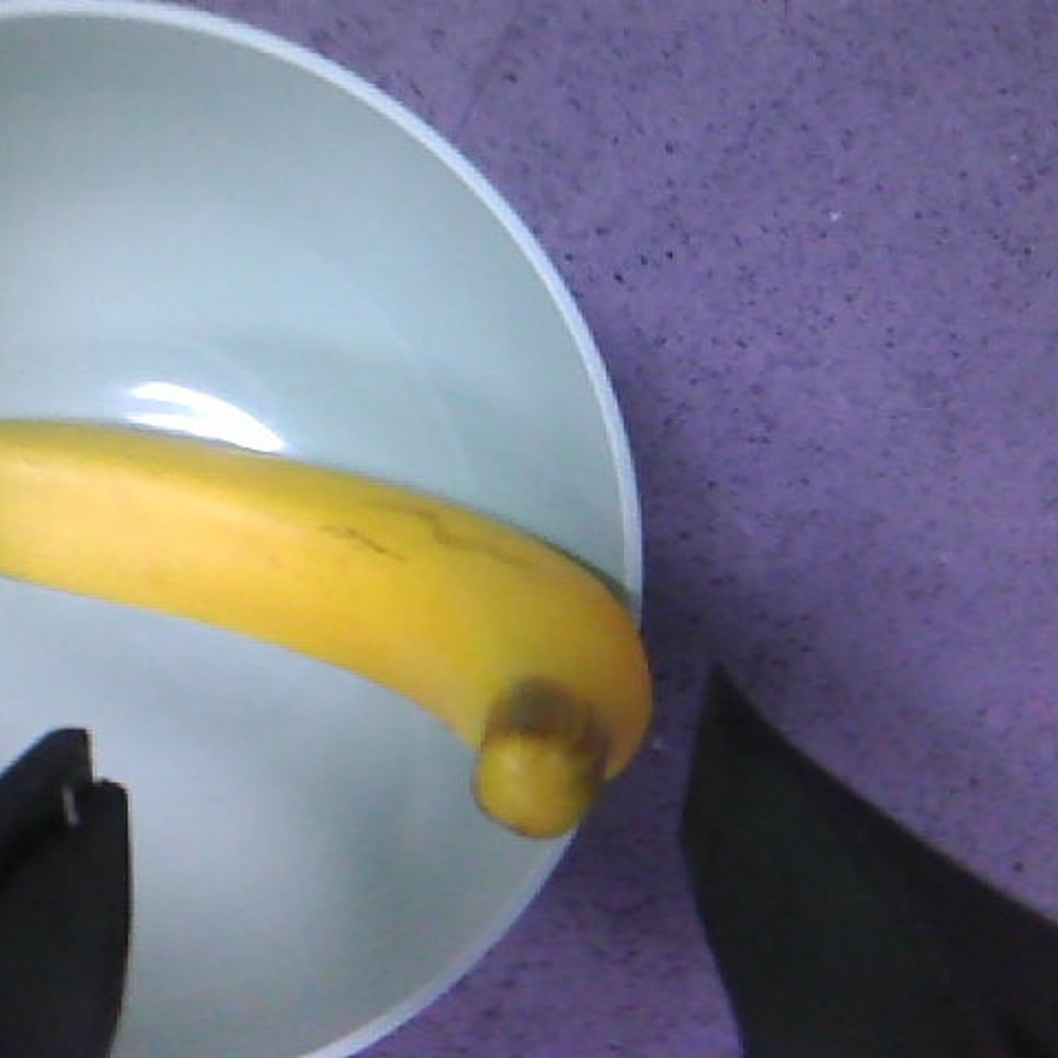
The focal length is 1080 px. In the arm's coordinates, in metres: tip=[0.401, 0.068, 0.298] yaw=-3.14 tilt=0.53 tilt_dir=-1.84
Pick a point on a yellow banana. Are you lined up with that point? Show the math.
Yellow banana: at (378, 578)
Spot straight below the gripper: (304, 729)
Gap right in the image ≈ 0.011 m
Gap up in the image ≈ 0.032 m
Image right, in the arm's axes = (cos(yaw), sin(yaw)) = (cos(-3.14), sin(-3.14)) = (-1.000, -0.002)
Image up, in the arm's axes = (-sin(yaw), cos(yaw)) = (0.002, -1.000)
Move = gap right × image right + gap up × image up = 0.011 × (-1.000, -0.002) + 0.032 × (0.002, -1.000) = (-0.011, -0.032) m
Goal = tip + move = (0.401, 0.068) + (-0.011, -0.032) = (0.390, 0.036) m
Distance to move = √((-0.011)² + (-0.032)²) = 0.034 m
Lined up (within 0.02 m)? 0.034 ≥ 0.02, so no
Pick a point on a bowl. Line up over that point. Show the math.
Bowl: at (104, 210)
Spot straight below the gripper: (304, 729)
Gap right in the image ≈ -0.047 m
Gap up in the image ≈ 0.119 m
Image right, in the arm's axes = (cos(yaw), sin(yaw)) = (cos(-3.14), sin(-3.14)) = (-1.000, -0.002)
Image up, in the arm's axes = (-sin(yaw), cos(yaw)) = (0.002, -1.000)
Move = gap right × image right + gap up × image up = -0.047 × (-1.000, -0.002) + 0.119 × (0.002, -1.000) = (0.047, -0.119) m
Goal = tip + move = (0.401, 0.068) + (0.047, -0.119) = (0.448, -0.051) m
Distance to move = √(0.047² + (-0.119)²) = 0.128 m
Lined up to begin with (within 0.02 m)? 0.128 ≥ 0.02, so no
